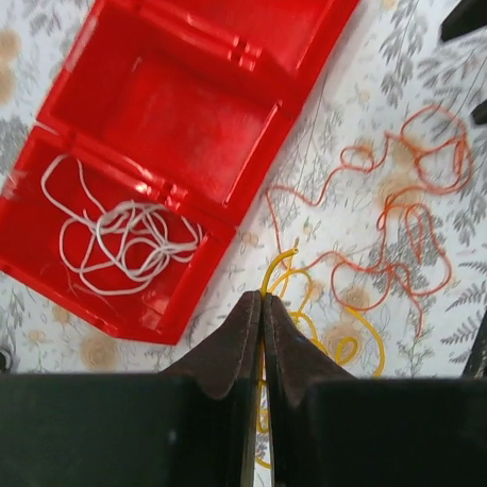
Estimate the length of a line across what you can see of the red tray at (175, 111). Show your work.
Actual size: about 18.0 cm
Opposite edges: (60, 72), (262, 179)
Apparent size = sqrt((262 - 60)^2 + (179 - 72)^2) = 229 px
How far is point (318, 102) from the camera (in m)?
0.39
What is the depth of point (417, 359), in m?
0.39
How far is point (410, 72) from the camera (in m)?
0.38
